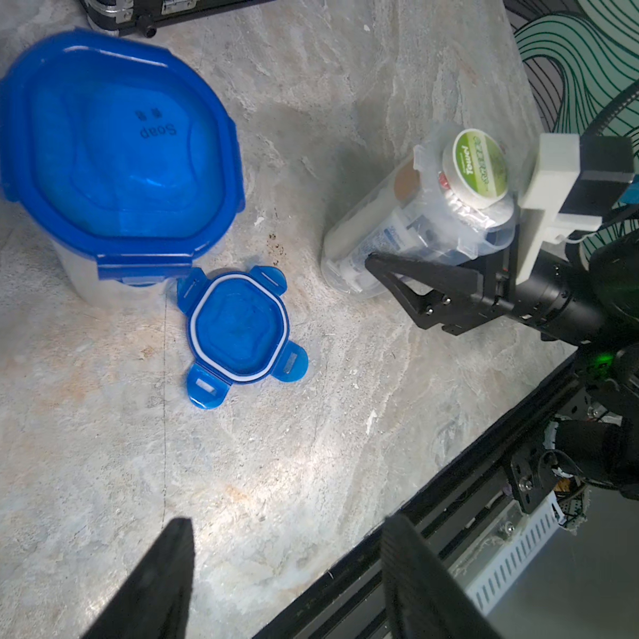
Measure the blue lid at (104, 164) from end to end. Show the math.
Real span ≈ 8.5 cm
Endpoints: (47, 232), (188, 67)
Span in the image = √((188 - 47)² + (232 - 67)²) = 217 px
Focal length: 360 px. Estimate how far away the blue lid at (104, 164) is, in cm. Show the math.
Distance from the camera = focal length × real span / span in the image = 360 × 8.5 / 217 = 14.1 cm
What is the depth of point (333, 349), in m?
0.332
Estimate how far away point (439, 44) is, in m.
0.458
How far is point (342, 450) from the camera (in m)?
0.324
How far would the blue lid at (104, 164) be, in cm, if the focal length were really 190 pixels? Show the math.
Distance from the camera = focal length × real span / span in the image = 190 × 8.5 / 217 = 7.4 cm
